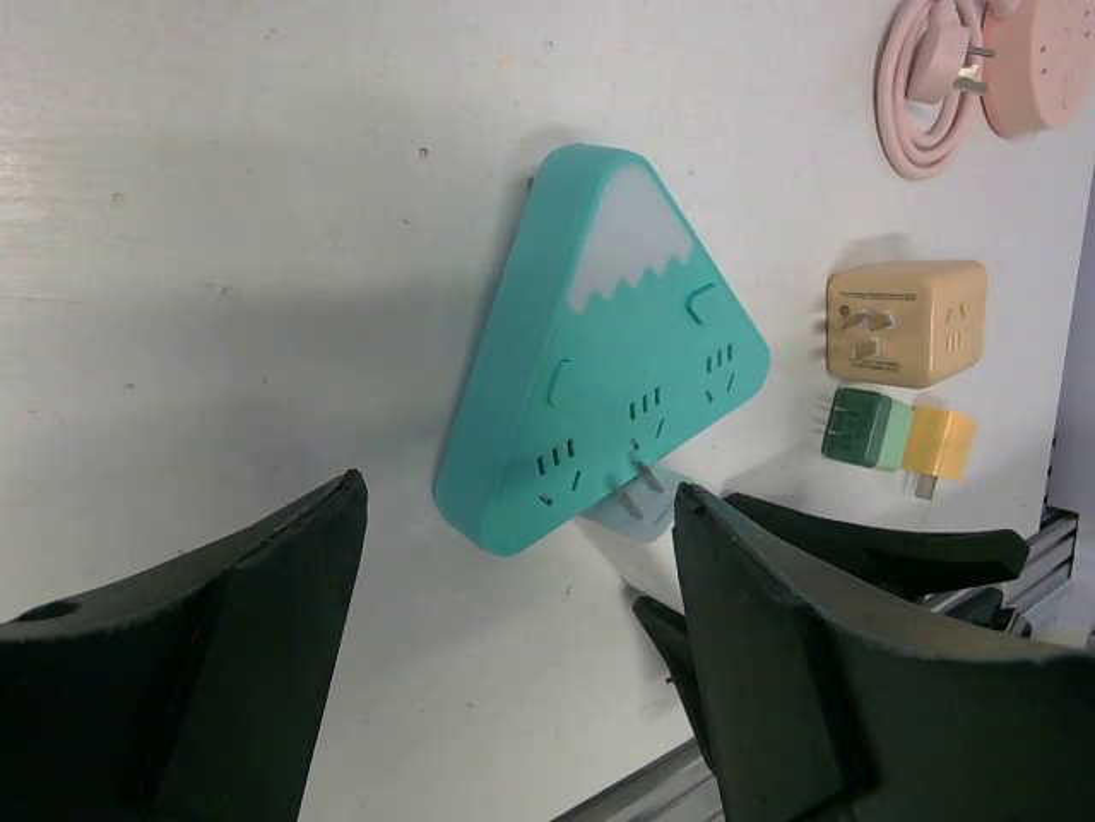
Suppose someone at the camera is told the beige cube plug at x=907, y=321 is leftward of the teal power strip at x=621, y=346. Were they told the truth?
No.
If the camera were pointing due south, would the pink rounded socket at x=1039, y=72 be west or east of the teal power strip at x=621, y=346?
West.
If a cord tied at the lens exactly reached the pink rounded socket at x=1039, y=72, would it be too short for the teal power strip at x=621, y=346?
No.
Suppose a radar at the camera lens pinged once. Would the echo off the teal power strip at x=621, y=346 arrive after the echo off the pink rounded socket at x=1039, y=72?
No.
